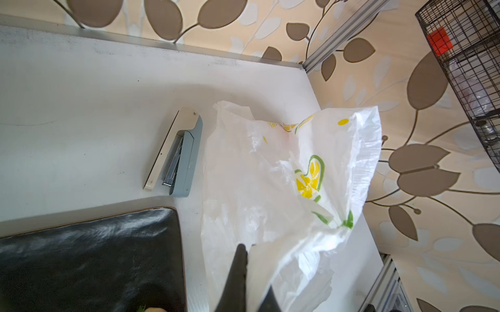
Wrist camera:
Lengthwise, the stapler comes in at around 0.129 m.
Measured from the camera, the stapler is 0.298 m away.
